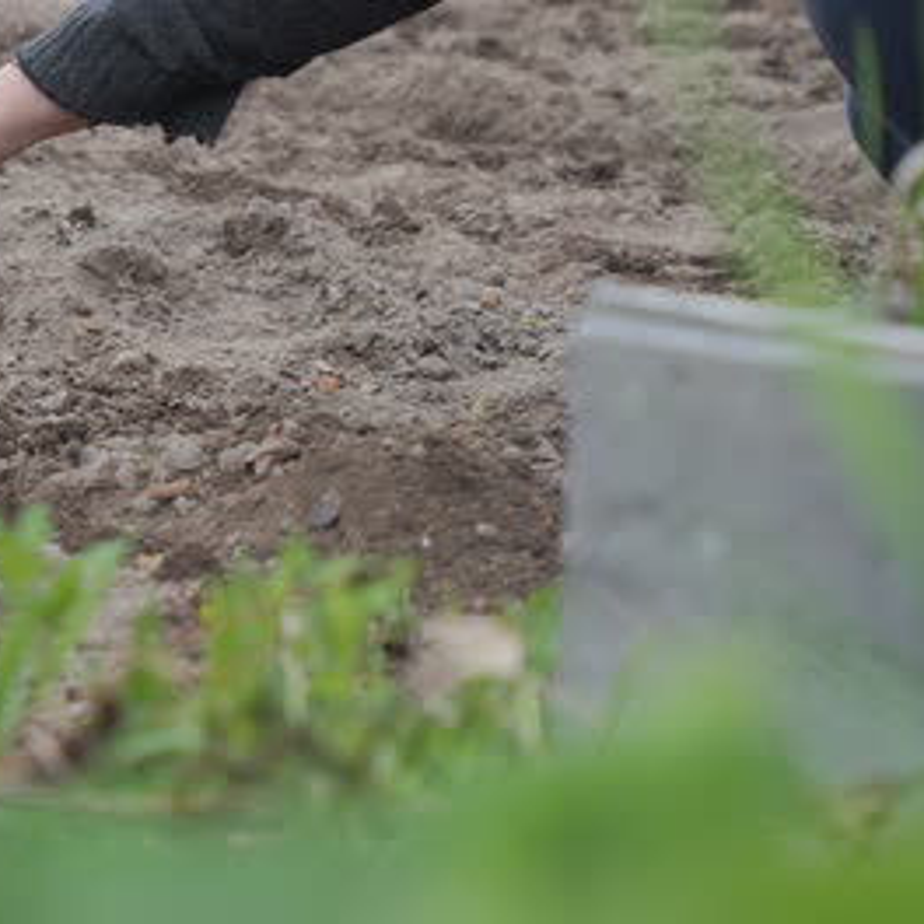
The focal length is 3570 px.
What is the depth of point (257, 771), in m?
1.943
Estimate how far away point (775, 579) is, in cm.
192.1
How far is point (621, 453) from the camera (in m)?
1.966
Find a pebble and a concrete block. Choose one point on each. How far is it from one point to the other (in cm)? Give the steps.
Pebble: pixel (463, 656), depth ≈ 223.2 cm
Concrete block: pixel (813, 509), depth ≈ 190.1 cm
Difference across the image ≈ 20.2 cm
Depth difference = 223.2 - 190.1 = 33.1 cm
Total distance = sqrt(difference across the image^2 + depth difference^2) = sqrt(20.2^2 + 33.1^2) = 38.8 cm
